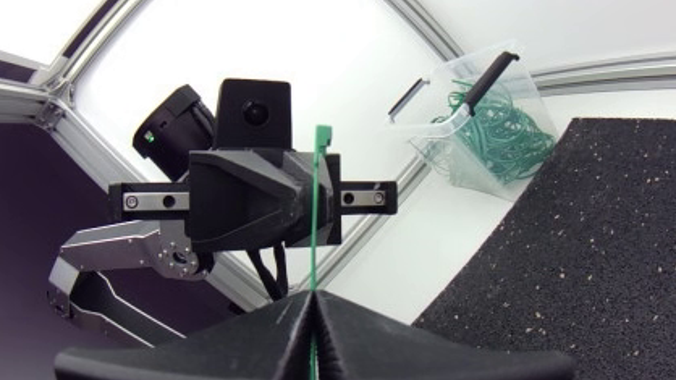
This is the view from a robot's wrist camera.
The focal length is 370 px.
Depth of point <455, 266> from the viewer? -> 520 mm
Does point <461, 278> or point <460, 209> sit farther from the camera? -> point <460, 209>
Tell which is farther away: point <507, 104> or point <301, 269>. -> point <301, 269>
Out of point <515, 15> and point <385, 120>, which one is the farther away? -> point <385, 120>
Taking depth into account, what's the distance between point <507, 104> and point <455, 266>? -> 250 mm
